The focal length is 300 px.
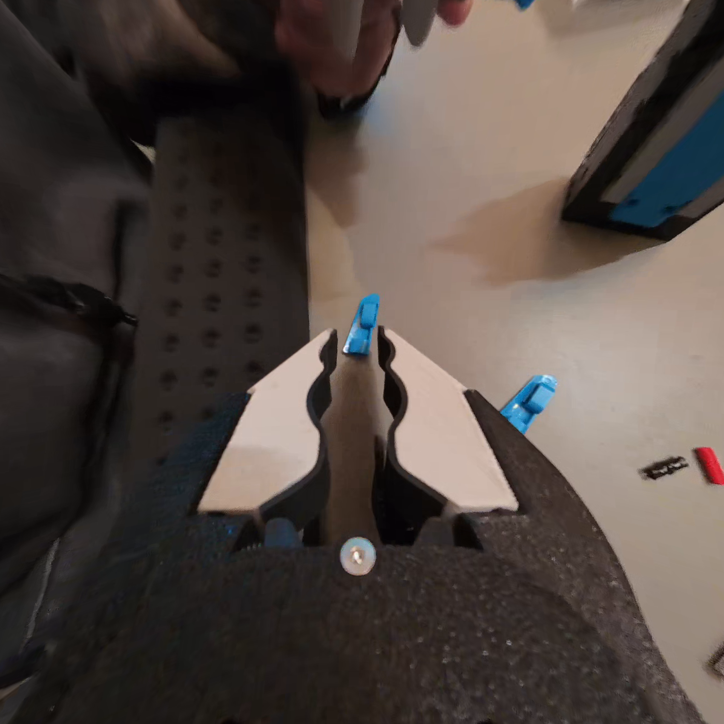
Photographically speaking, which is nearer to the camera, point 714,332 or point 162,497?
point 162,497

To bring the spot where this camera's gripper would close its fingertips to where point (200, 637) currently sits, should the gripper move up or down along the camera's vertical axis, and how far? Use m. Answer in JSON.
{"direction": "down", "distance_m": 0.054}

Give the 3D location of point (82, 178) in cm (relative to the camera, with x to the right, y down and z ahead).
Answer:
(-19.8, -13.0, 21.5)

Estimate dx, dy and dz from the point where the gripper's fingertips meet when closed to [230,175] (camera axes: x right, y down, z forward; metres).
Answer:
(-0.082, -0.102, 0.039)

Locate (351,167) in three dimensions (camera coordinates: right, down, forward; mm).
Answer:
(-7, -131, 205)

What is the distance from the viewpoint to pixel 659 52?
0.119 meters

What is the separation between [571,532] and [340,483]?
11.7 cm

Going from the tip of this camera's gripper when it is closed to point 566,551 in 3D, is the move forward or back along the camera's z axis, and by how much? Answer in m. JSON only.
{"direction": "back", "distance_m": 0.097}

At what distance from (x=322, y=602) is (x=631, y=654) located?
1.79 inches

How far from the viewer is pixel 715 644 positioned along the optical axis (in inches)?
4.94

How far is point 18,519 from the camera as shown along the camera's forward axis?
0.152 metres

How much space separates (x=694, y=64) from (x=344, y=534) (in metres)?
0.226

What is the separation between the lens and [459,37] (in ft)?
0.719

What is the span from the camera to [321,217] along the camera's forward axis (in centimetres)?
19.9

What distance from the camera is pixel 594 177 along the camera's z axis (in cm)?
14.7

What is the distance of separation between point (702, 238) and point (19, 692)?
529mm

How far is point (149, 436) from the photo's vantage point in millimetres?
157

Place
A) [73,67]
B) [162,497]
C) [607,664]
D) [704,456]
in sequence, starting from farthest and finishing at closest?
1. [73,67]
2. [704,456]
3. [162,497]
4. [607,664]

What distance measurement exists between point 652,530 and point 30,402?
31.0 centimetres

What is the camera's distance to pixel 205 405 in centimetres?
15.7

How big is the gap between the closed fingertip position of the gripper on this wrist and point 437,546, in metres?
0.111

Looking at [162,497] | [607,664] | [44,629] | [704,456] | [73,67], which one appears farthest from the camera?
[73,67]

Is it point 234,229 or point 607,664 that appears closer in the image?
point 607,664

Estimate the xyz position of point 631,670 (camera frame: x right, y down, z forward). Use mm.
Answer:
(38, 43, 43)

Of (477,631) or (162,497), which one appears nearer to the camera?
(477,631)

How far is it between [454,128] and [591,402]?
0.625ft

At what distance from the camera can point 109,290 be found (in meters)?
0.215
